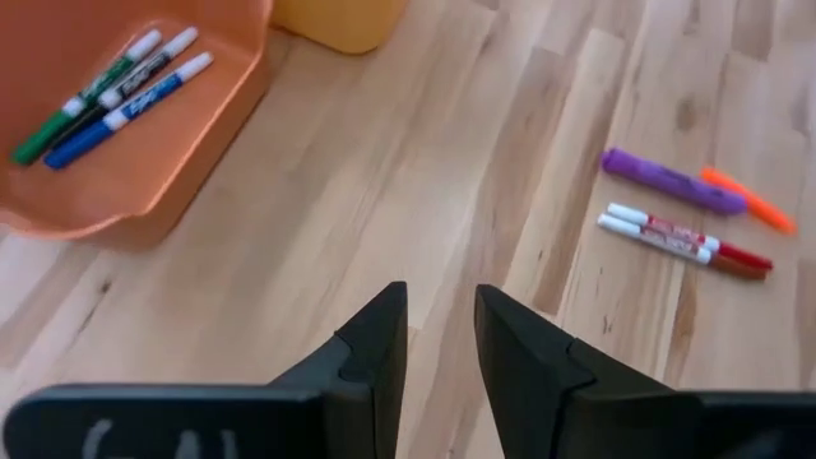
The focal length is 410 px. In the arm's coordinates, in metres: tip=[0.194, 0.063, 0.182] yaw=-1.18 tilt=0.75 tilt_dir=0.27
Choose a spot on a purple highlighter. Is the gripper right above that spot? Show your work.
Purple highlighter: pixel (621, 163)
Spot straight below the gripper: (398, 366)
Offset right in the picture ~ 0.179 m
Offset up in the picture ~ 0.156 m
Picture right, in the arm's axes = (cos(yaw), sin(yaw)) = (cos(-1.18), sin(-1.18)) = (0.381, -0.925)
Picture up, in the arm's axes = (-sin(yaw), cos(yaw)) = (0.925, 0.381)
Move = offset right * picture right + offset up * picture up = 0.179 * (0.381, -0.925) + 0.156 * (0.925, 0.381) = (0.212, -0.106) m
Target = tip + move = (0.194, 0.063) + (0.212, -0.106) = (0.406, -0.043) m
Distance to move = sqrt(0.212**2 + (-0.106)**2) = 0.237 m
Lined up (within 0.02 m)? 0.237 >= 0.02, so no
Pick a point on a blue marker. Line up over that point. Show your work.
Blue marker: pixel (123, 115)
Spot straight below the gripper: (398, 366)
Offset right in the picture ~ -0.203 m
Offset up in the picture ~ 0.168 m
Picture right, in the arm's axes = (cos(yaw), sin(yaw)) = (cos(-1.18), sin(-1.18)) = (0.381, -0.925)
Picture up, in the arm's axes = (-sin(yaw), cos(yaw)) = (0.925, 0.381)
Move = offset right * picture right + offset up * picture up = -0.203 * (0.381, -0.925) + 0.168 * (0.925, 0.381) = (0.078, 0.252) m
Target = tip + move = (0.194, 0.063) + (0.078, 0.252) = (0.272, 0.315) m
Distance to move = sqrt(0.078**2 + 0.252**2) = 0.264 m
Lined up already (within 0.02 m)? 0.264 >= 0.02, so no
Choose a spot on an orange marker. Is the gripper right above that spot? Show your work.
Orange marker: pixel (769, 214)
Spot straight below the gripper: (398, 366)
Offset right in the picture ~ 0.310 m
Offset up in the picture ~ 0.121 m
Picture right, in the arm's axes = (cos(yaw), sin(yaw)) = (cos(-1.18), sin(-1.18)) = (0.381, -0.925)
Picture up, in the arm's axes = (-sin(yaw), cos(yaw)) = (0.925, 0.381)
Move = offset right * picture right + offset up * picture up = 0.310 * (0.381, -0.925) + 0.121 * (0.925, 0.381) = (0.230, -0.241) m
Target = tip + move = (0.194, 0.063) + (0.230, -0.241) = (0.424, -0.178) m
Distance to move = sqrt(0.230**2 + (-0.241)**2) = 0.333 m
Lined up (within 0.02 m)? 0.333 >= 0.02, so no
